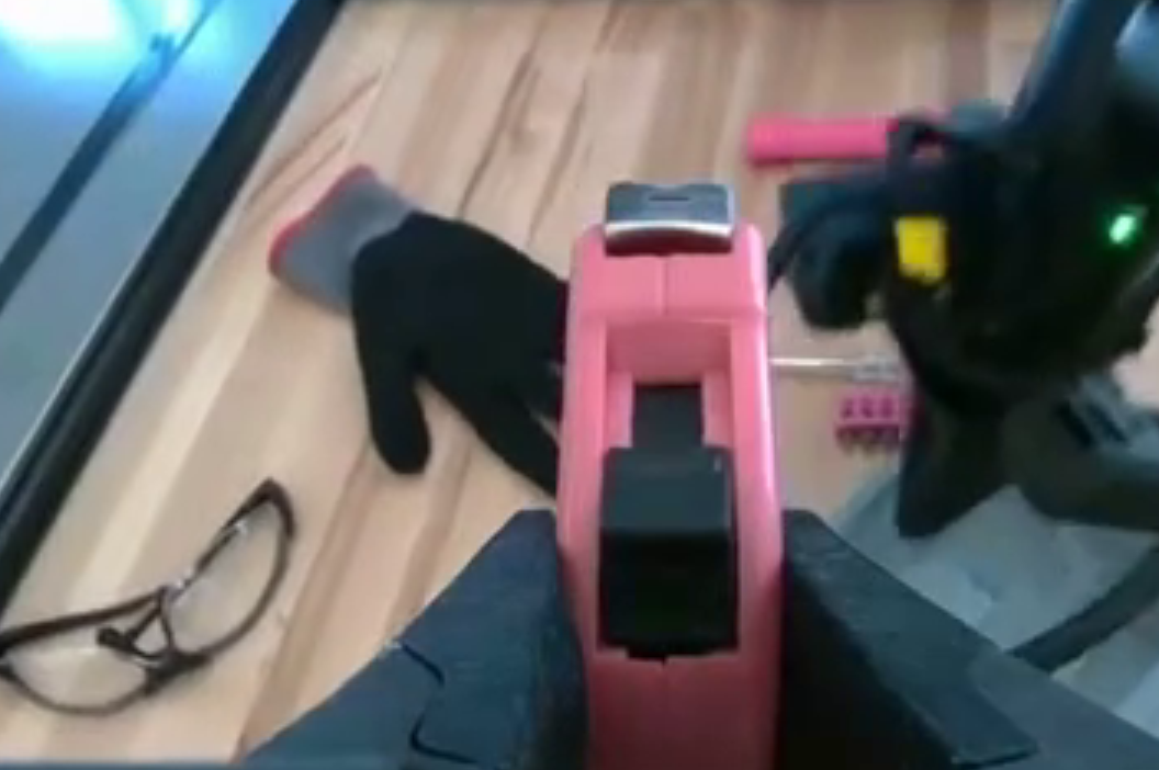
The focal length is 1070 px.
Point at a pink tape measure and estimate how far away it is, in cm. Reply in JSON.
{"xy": [673, 551], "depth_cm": 9.0}
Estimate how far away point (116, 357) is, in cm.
56.1
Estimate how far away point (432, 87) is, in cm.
65.8
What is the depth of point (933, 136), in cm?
30.4
